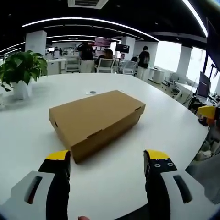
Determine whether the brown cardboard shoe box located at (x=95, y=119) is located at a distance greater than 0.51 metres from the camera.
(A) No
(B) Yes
A
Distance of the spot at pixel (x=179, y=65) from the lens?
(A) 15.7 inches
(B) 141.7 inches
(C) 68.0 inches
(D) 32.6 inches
B
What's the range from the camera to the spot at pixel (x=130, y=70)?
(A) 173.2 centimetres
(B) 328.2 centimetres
B
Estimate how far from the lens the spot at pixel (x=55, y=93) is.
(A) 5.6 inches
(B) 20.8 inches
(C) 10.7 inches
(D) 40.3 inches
B
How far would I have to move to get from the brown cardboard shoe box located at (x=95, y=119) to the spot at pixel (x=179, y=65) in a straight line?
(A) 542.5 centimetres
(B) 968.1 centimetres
A
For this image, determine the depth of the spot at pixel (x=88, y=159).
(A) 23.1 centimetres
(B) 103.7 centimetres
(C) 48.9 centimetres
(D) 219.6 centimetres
A
